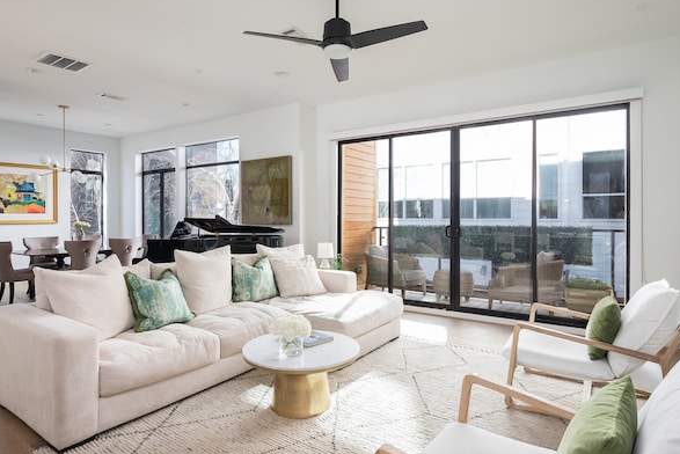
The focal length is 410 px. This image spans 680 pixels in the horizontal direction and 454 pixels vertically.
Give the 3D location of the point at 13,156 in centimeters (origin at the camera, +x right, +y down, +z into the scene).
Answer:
(-597, -128, 738)

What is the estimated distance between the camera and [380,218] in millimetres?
6001

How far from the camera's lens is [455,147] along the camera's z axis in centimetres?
528

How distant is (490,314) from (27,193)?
8.27 m

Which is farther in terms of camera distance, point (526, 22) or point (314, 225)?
point (314, 225)

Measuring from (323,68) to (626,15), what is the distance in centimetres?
290

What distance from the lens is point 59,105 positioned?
6.31m

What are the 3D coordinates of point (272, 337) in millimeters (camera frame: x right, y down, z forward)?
(-468, 768, 2853)

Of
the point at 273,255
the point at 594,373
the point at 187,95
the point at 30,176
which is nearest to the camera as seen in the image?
the point at 594,373

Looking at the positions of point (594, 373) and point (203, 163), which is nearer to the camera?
point (594, 373)

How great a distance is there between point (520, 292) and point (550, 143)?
1.76m

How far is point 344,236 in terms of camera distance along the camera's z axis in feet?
20.6

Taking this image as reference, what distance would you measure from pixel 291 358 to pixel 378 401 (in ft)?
2.47

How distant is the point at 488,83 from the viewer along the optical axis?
16.3 ft

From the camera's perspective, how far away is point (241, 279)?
3.83 m

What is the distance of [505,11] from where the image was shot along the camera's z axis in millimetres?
3415

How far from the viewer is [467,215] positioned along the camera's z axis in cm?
522

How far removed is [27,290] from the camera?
21.6 feet

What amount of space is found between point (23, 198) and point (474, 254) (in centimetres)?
799

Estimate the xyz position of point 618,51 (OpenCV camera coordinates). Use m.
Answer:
(2.83, -1.79, 4.19)

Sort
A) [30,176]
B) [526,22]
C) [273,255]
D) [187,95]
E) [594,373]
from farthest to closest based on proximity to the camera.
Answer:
[30,176], [187,95], [273,255], [526,22], [594,373]

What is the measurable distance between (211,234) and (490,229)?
13.0 feet

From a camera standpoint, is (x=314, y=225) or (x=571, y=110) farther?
(x=314, y=225)
